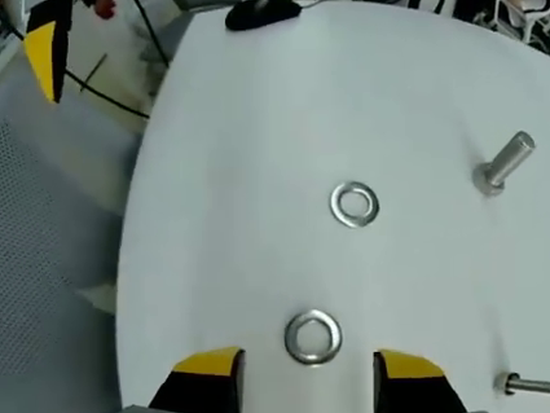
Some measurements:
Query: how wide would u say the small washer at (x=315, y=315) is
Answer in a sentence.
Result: That'd be about 0.035m.
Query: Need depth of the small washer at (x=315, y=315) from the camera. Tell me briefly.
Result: 0.163m, roughly.
